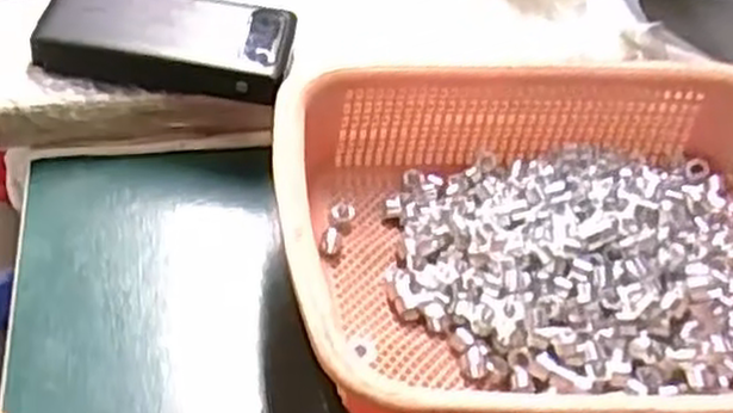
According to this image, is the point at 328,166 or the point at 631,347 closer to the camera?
the point at 631,347

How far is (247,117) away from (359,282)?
127 millimetres

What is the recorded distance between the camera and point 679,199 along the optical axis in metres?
0.543

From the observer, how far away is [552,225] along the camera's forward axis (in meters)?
0.511

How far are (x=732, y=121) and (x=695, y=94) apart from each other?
0.025m

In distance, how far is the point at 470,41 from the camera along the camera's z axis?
617 mm

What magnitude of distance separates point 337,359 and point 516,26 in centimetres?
32.6

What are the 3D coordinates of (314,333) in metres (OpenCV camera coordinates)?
(-0.023, 0.053, 0.385)

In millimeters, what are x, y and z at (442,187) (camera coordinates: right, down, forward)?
(41, -11, 542)

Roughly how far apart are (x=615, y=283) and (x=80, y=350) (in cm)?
27.0

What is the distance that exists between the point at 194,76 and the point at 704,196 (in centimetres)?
29.4

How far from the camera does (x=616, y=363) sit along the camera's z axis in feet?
1.569

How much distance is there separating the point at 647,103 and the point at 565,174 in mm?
65

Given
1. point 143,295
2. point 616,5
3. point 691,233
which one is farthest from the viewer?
point 616,5

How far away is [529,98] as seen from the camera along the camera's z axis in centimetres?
54.4

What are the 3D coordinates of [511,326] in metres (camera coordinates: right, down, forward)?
(0.067, 0.058, 0.474)

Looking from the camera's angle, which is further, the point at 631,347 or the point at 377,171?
the point at 377,171

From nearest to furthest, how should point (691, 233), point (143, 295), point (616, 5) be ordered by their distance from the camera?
point (143, 295)
point (691, 233)
point (616, 5)

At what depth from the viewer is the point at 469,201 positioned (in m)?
0.534

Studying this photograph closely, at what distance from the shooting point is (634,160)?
1.863 feet

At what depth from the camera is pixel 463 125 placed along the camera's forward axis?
0.546 metres

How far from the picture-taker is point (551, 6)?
0.636m

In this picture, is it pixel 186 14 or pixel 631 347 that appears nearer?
pixel 631 347
